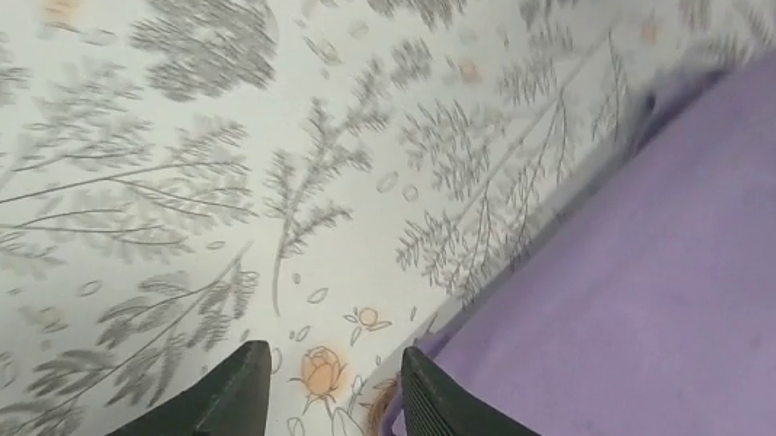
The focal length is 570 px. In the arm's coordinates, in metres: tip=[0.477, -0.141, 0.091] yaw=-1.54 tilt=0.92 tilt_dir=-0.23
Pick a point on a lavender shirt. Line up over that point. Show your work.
Lavender shirt: at (648, 340)
Where the gripper would land: (268, 333)
Offset right in the picture: about 0.174 m
Offset up in the picture: about -0.006 m
Picture right, in the arm's axes = (cos(yaw), sin(yaw)) = (cos(-1.54), sin(-1.54)) = (0.031, -1.000)
Picture up, in the arm's axes = (-sin(yaw), cos(yaw)) = (1.000, 0.031)
Move = offset right * picture right + offset up * picture up = 0.174 * (0.031, -1.000) + (-0.006) * (1.000, 0.031) = (-0.001, -0.174) m
Target = tip + move = (0.477, -0.141) + (-0.001, -0.174) = (0.476, -0.315) m
Distance to move = sqrt((-0.001)^2 + (-0.174)^2) = 0.174 m
Already lined up (within 0.02 m)? 0.174 >= 0.02, so no
